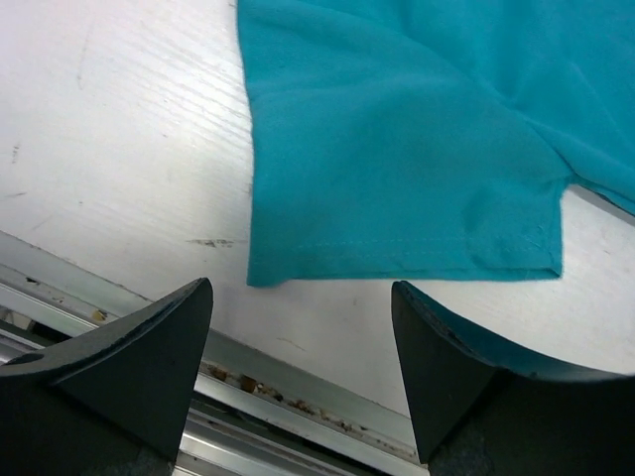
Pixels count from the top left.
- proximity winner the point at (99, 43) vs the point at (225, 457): The point at (99, 43)
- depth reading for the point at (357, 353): 0.191 metres
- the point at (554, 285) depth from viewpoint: 0.195 metres
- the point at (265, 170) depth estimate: 0.172 metres
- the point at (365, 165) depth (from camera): 0.177 metres
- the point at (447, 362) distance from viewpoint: 0.087 metres
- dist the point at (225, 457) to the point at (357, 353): 0.086 metres
